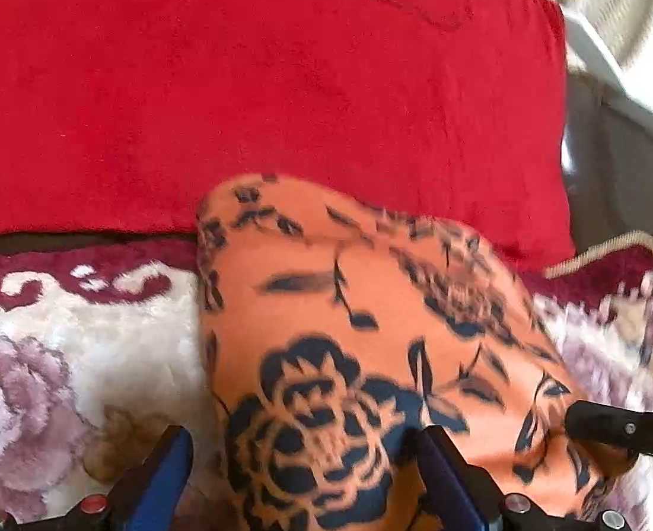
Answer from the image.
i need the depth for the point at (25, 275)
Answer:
About 0.186 m.
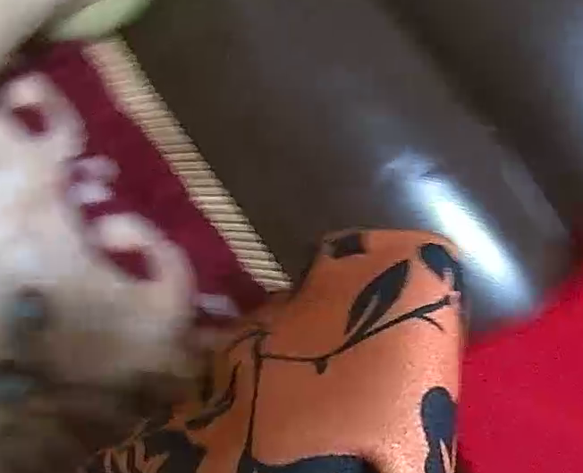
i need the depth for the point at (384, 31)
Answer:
About 0.322 m.
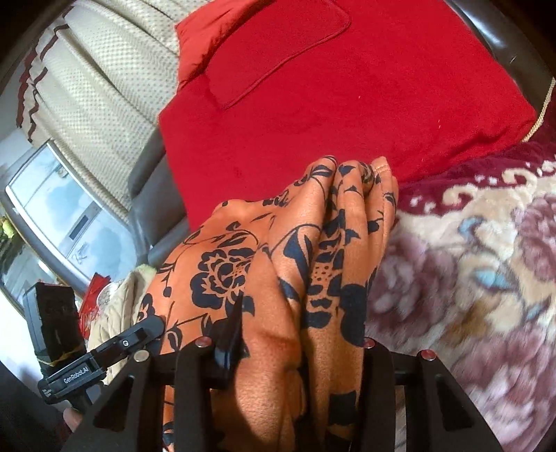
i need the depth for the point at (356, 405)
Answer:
About 0.052 m.
